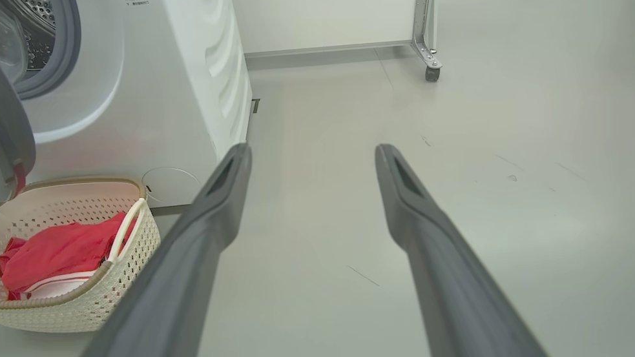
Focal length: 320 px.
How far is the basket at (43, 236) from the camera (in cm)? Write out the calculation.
True size ≈ 25.5 cm
Opposite edges: (43, 183), (43, 331)
Size in the image = 331 - 183 = 148 px
Distance = focal length × true size / size in the image = 320 × 25.5 / 148 = 55.1 cm
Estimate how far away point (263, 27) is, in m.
1.07
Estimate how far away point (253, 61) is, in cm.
123.9
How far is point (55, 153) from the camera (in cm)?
55.2
